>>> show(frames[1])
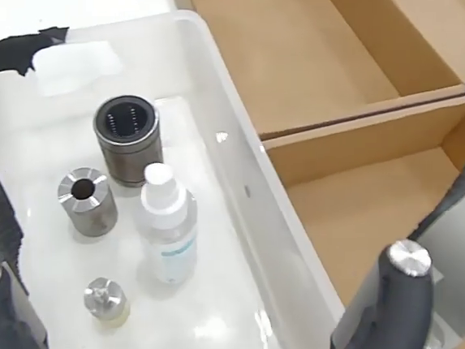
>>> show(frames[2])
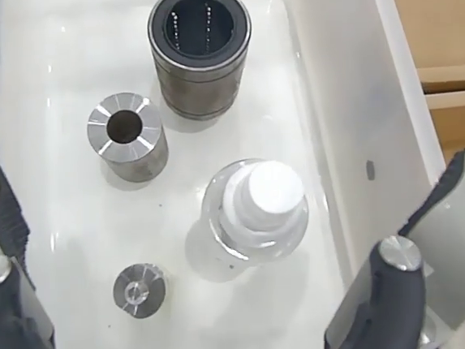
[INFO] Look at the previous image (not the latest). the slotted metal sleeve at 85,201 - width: 3.5cm
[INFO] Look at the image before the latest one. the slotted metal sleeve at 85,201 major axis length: 5.8cm
